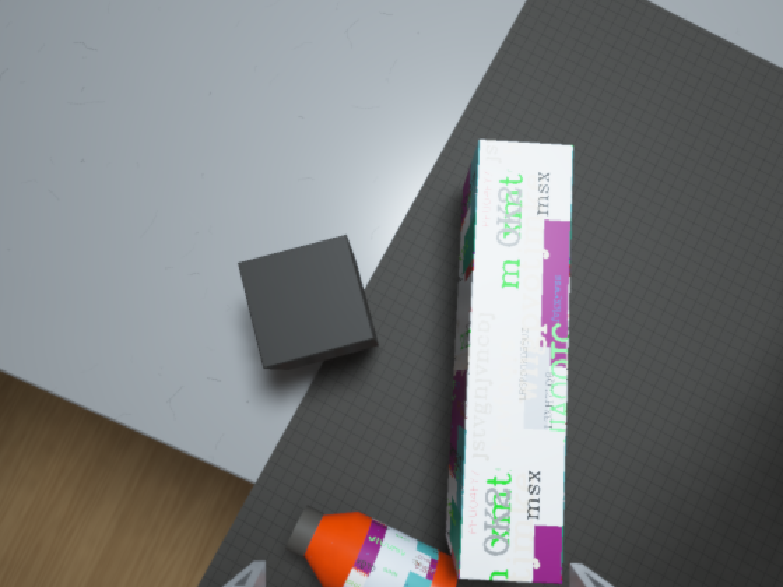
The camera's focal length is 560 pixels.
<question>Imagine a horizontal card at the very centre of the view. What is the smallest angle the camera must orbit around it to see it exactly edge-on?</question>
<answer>About 82°.</answer>
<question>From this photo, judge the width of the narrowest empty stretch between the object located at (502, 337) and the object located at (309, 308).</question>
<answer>About 5.6 cm.</answer>
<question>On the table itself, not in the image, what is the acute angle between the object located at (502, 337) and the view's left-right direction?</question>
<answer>About 86°.</answer>
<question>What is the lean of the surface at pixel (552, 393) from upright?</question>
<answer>About 90°.</answer>
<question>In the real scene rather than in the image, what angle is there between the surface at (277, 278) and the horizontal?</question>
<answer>About 0°.</answer>
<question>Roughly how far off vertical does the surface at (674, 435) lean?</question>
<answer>About 90°.</answer>
